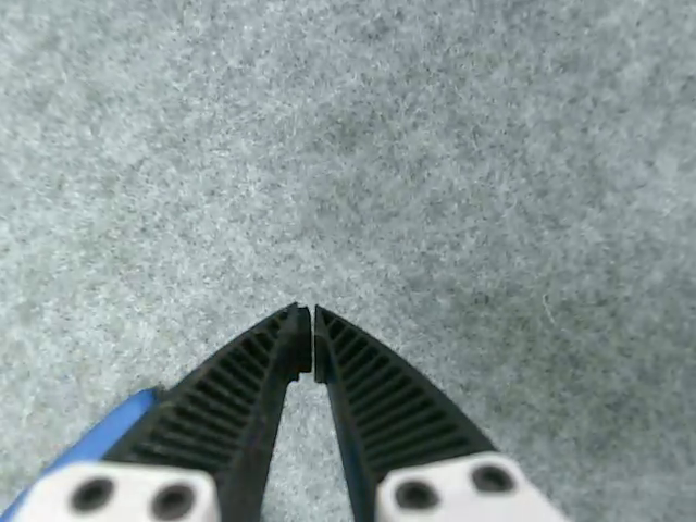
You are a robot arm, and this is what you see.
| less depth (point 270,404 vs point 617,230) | Point 270,404. |
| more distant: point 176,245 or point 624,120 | Point 176,245. |
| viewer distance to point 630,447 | 5.5 inches. |
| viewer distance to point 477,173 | 5.6 inches. |
